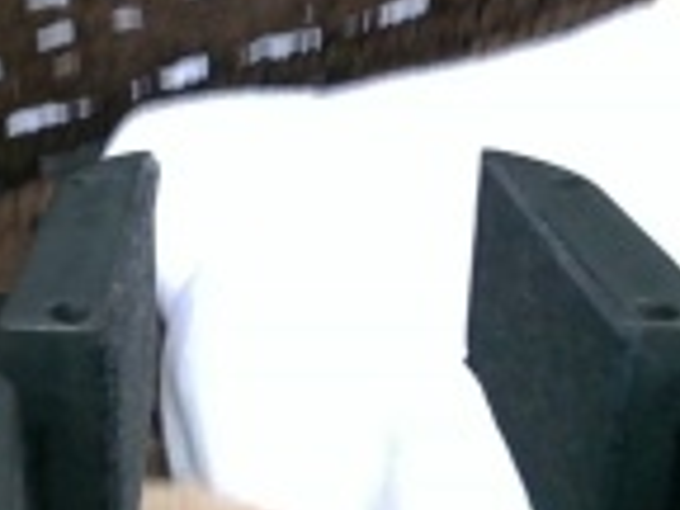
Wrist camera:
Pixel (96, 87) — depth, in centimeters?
19.9
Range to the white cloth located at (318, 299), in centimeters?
17.0
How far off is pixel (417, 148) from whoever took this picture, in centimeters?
20.2
